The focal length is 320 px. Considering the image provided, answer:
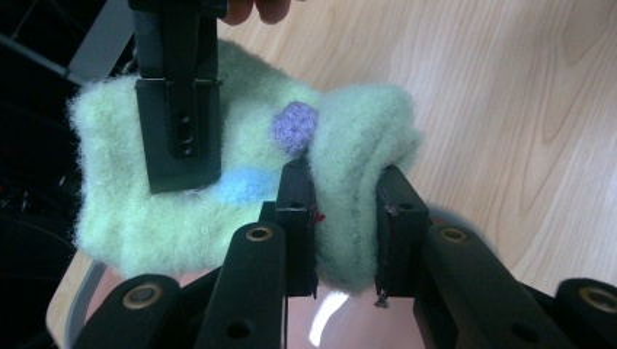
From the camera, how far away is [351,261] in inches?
3.29

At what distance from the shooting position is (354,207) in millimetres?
85

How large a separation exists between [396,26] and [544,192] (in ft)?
0.626

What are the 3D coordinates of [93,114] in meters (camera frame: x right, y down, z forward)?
(-0.075, -0.021, 0.109)

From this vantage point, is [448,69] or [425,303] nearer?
[425,303]

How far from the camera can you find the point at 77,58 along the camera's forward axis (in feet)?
4.852

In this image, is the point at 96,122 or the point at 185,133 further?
the point at 96,122

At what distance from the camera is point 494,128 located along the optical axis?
0.222m

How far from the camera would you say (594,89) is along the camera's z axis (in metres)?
0.200

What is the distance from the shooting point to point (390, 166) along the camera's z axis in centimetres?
9.3

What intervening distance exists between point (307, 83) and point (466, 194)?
0.188 metres

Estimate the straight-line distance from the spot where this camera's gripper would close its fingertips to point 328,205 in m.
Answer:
0.028

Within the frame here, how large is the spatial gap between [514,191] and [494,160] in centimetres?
2.4

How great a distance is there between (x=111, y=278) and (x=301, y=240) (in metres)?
0.259

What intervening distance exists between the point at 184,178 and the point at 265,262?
4.8 cm

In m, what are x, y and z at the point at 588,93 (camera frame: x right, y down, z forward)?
(0.180, -0.052, 0.201)

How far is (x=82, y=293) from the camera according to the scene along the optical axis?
24.8 centimetres

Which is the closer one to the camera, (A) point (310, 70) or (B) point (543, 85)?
(B) point (543, 85)

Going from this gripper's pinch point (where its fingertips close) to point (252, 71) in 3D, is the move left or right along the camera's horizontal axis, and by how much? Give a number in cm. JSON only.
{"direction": "left", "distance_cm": 2.9}

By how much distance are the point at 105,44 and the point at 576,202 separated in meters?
1.838

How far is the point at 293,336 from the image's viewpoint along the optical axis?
0.238m

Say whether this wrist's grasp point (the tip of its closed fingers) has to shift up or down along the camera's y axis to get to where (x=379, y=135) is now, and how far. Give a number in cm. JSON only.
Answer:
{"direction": "up", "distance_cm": 1.8}

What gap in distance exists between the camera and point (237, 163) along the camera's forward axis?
0.333 ft

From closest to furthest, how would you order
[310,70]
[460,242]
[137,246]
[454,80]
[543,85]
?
[460,242] → [137,246] → [543,85] → [454,80] → [310,70]

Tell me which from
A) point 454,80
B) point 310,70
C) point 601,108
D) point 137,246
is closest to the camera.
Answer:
point 137,246

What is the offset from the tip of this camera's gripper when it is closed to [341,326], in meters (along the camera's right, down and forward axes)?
(0.014, 0.101, 0.111)

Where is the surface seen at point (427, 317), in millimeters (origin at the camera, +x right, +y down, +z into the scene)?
(26, 32, 70)
